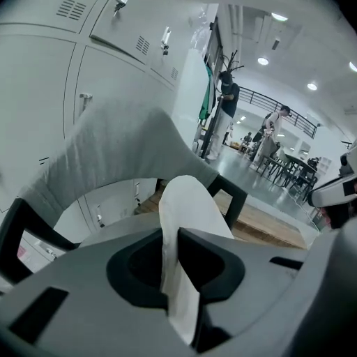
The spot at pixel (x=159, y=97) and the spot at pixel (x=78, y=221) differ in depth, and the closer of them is the spot at pixel (x=78, y=221).
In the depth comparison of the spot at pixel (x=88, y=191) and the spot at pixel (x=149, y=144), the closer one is the spot at pixel (x=88, y=191).
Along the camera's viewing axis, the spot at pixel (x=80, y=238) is 36 centimetres out.
